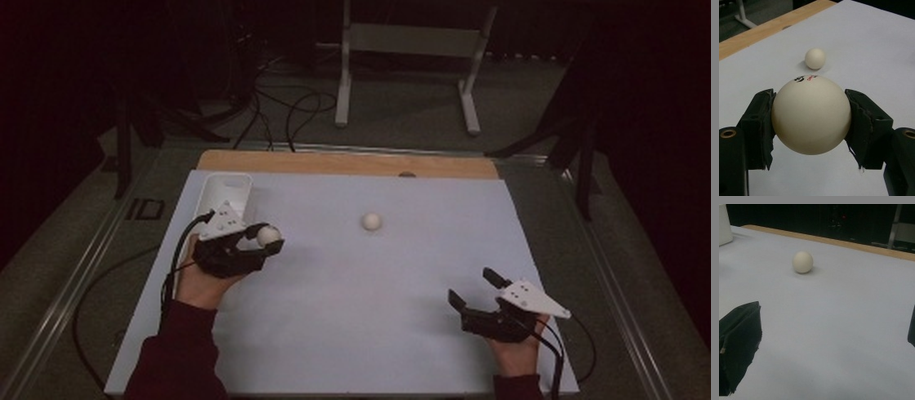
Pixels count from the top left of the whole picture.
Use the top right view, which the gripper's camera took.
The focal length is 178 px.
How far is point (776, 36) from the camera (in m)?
0.44
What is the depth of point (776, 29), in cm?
50.2
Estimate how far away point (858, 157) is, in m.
0.07
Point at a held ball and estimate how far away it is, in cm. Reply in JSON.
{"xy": [811, 114], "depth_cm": 6.9}
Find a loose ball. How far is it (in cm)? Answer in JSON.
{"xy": [814, 57], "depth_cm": 32.9}
